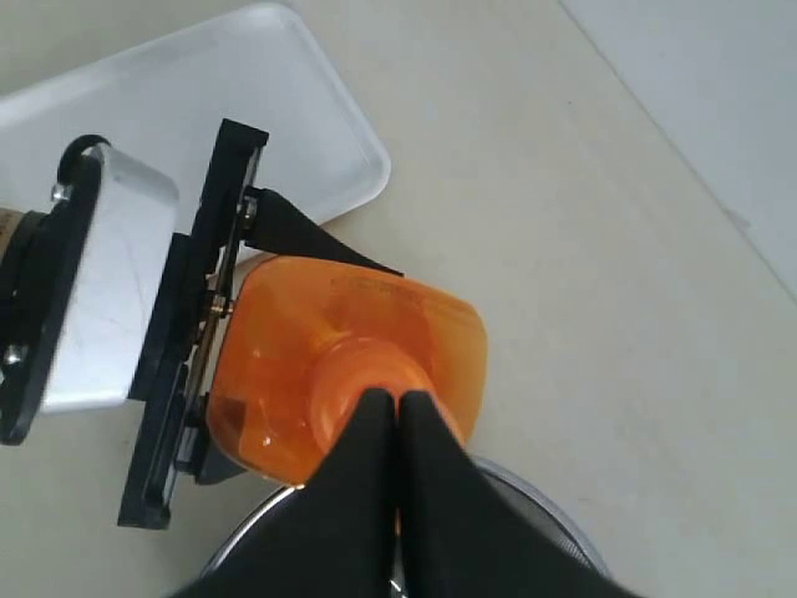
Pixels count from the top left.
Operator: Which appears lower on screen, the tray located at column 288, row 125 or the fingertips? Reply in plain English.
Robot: In the 2D image, the fingertips appear lower than the tray located at column 288, row 125.
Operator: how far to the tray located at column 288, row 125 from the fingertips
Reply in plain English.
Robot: Measured from the fingertips, the tray located at column 288, row 125 is 35.1 centimetres away.
